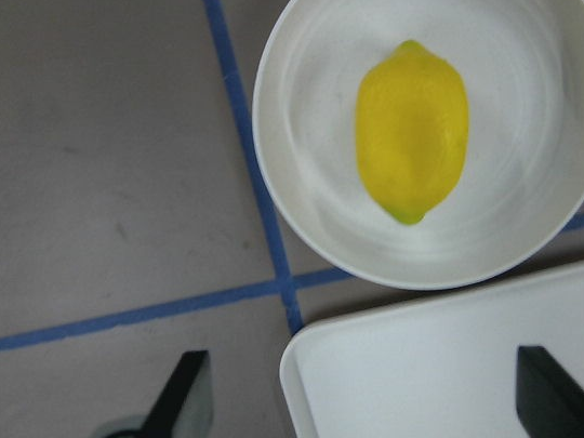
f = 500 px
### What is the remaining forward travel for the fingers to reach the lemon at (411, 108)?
3.4 inches

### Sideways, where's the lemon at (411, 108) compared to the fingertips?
Right 1.1 inches

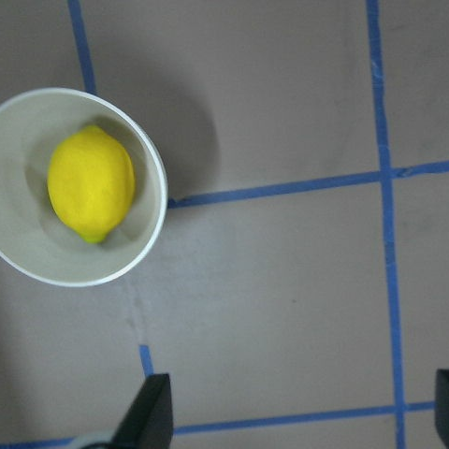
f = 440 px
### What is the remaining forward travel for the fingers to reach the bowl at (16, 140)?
7.5 inches

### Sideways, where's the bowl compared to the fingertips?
Left 8.3 inches

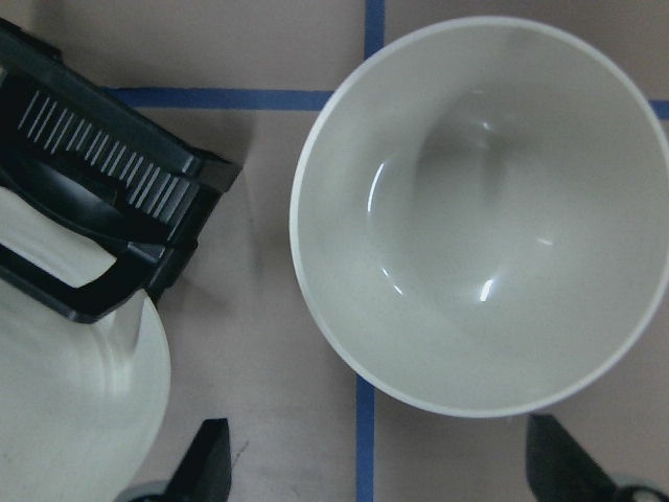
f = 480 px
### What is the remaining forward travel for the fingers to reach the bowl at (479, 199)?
3.9 inches

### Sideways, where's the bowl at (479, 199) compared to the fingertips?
Right 2.4 inches

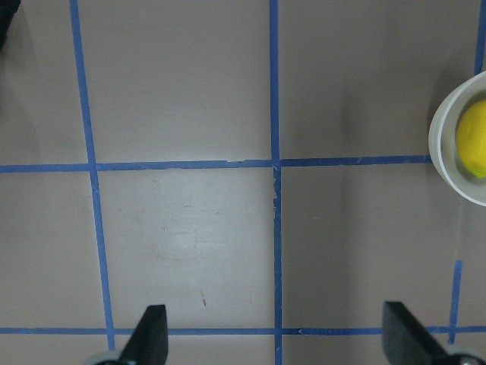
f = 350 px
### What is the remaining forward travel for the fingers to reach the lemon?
9.4 inches

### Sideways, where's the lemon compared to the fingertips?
Right 9.3 inches

